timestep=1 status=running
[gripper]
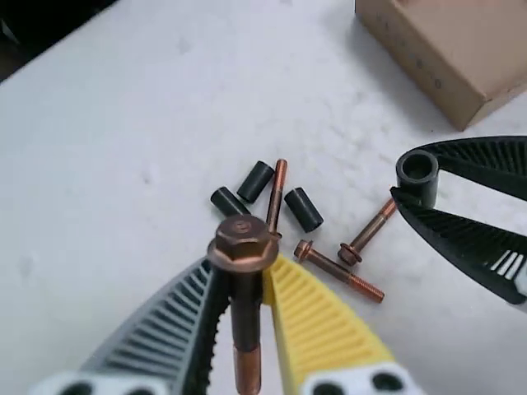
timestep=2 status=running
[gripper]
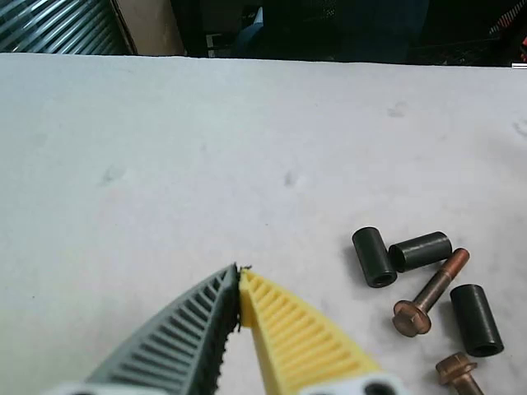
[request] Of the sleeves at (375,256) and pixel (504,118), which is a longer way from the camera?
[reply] pixel (504,118)
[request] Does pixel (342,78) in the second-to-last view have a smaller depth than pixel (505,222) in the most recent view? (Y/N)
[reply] N.
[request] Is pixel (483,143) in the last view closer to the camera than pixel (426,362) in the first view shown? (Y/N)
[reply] N.
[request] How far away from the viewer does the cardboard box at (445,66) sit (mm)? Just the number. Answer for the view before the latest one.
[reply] 302
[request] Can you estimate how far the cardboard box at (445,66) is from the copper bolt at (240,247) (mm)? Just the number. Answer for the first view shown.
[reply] 274
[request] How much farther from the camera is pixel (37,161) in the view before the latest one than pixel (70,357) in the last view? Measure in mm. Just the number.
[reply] 218
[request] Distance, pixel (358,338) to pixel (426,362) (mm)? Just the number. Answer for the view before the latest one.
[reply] 232
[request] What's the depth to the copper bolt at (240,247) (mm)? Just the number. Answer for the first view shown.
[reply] 112
